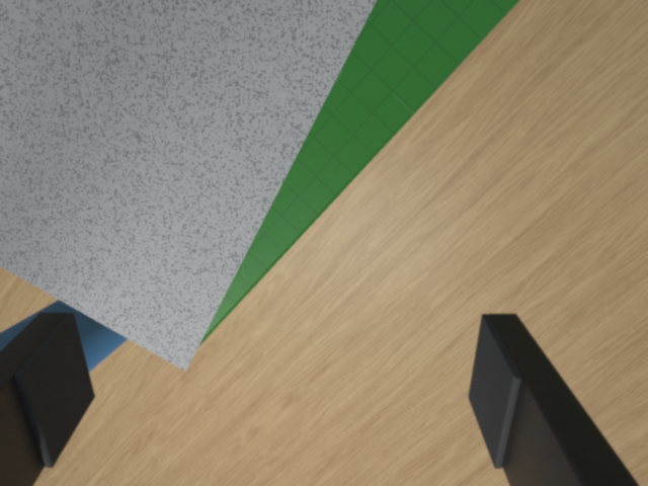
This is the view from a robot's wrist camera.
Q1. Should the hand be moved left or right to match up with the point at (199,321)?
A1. Left.

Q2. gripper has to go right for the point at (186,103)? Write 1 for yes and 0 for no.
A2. 0

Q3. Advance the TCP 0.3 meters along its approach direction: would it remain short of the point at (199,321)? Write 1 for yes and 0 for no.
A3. 0

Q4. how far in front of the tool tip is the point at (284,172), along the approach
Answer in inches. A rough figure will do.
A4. 8 inches.

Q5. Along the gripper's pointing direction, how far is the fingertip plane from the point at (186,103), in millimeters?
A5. 227 millimeters.

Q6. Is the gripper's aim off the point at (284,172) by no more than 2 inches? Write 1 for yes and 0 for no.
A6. 1

